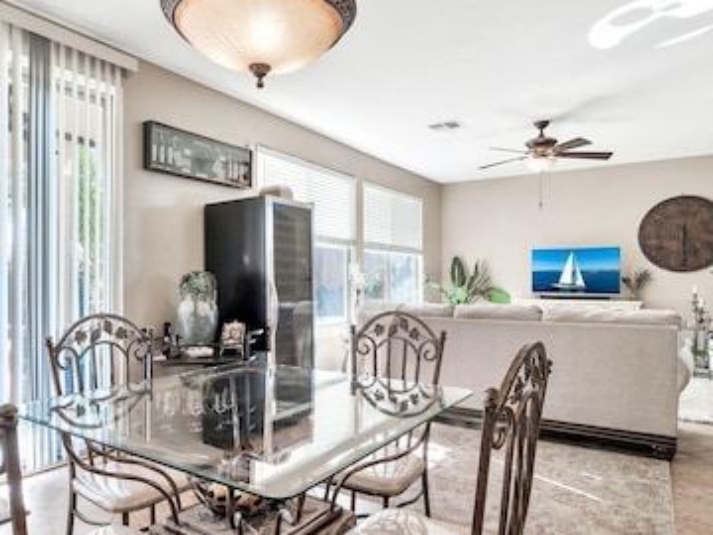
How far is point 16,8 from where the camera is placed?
8.89 ft

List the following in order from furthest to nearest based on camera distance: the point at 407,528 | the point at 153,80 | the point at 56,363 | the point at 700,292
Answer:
the point at 700,292, the point at 153,80, the point at 56,363, the point at 407,528

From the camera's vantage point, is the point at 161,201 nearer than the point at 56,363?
No

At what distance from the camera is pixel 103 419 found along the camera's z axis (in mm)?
1637

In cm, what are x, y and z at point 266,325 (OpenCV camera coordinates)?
(-65, 42, 354)

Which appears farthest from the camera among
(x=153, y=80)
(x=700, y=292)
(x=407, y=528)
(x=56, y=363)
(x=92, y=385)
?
(x=700, y=292)

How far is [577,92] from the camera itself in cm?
424

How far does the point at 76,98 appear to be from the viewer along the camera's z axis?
3.06 metres

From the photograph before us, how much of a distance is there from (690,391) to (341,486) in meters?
4.75

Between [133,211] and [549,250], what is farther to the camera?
[549,250]

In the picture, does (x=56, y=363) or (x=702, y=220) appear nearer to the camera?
(x=56, y=363)

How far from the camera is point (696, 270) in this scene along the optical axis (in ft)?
21.8

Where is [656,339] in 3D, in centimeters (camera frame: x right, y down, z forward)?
(188, 46, 328)

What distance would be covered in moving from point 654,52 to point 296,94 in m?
2.58

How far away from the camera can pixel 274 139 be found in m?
4.73

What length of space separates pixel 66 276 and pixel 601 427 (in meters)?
3.55

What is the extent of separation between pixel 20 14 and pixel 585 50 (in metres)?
3.41

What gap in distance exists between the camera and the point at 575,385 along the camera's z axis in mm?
3522

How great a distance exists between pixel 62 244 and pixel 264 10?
2.22m

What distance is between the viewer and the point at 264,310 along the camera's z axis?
3.53 metres

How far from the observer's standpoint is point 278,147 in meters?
4.77

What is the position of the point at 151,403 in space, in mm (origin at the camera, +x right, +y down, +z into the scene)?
(-789, 520, 1889)

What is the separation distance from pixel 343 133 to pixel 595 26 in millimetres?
2747
